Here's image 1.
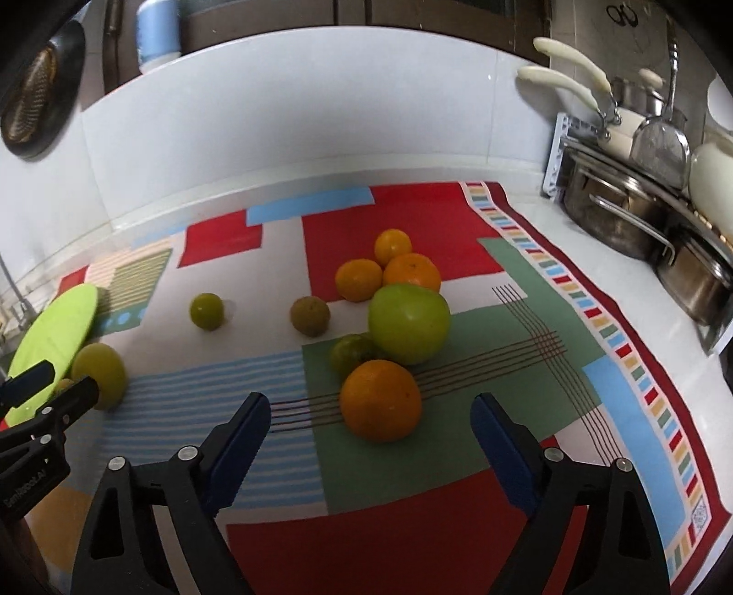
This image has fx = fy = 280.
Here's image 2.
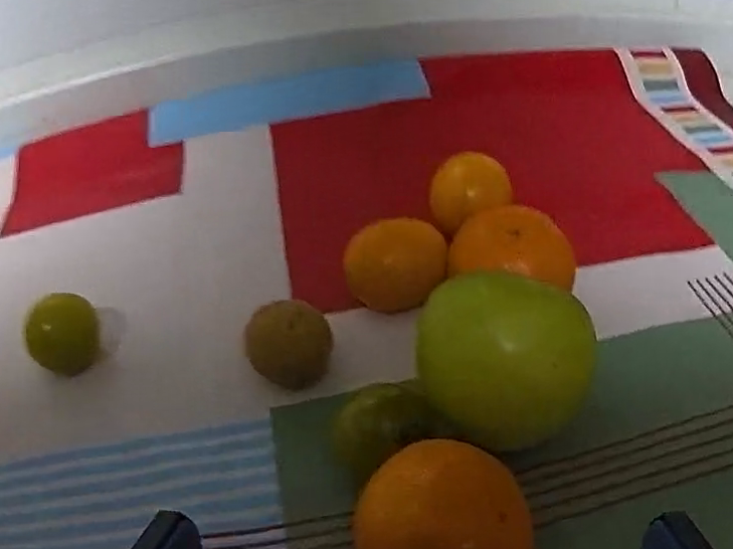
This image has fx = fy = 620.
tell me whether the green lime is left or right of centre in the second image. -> left
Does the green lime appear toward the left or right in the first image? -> left
